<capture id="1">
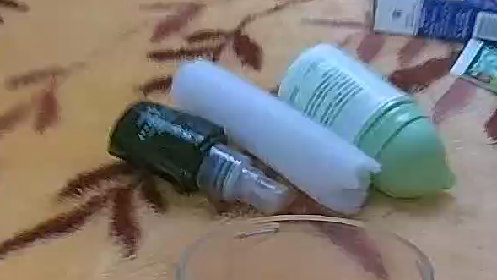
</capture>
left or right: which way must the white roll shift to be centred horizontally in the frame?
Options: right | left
left
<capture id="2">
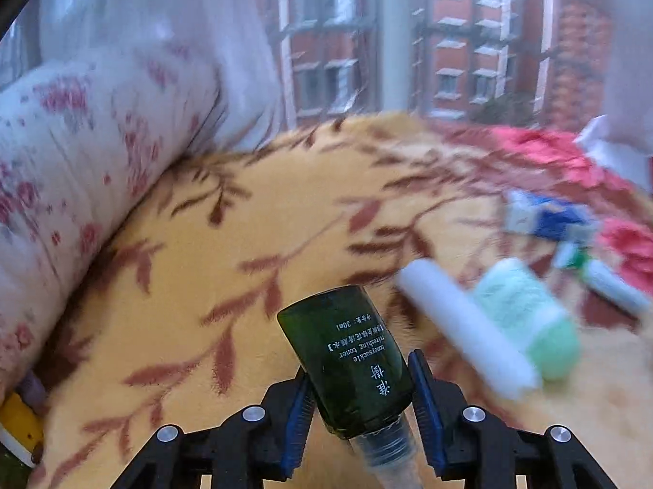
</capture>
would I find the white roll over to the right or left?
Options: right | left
right
